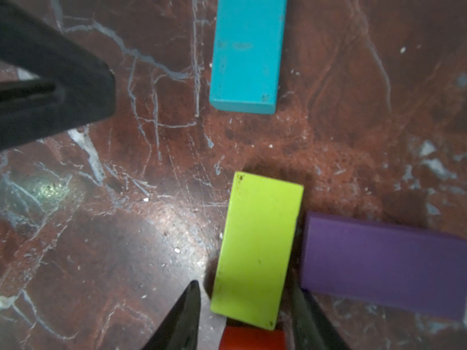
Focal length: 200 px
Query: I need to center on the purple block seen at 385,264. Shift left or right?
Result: Right.
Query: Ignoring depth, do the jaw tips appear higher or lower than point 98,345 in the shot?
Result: Higher.
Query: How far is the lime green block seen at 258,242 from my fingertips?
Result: Around 0.027 meters.
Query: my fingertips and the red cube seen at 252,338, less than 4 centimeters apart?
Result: Yep.
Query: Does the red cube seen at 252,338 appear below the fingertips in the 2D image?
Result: Yep.
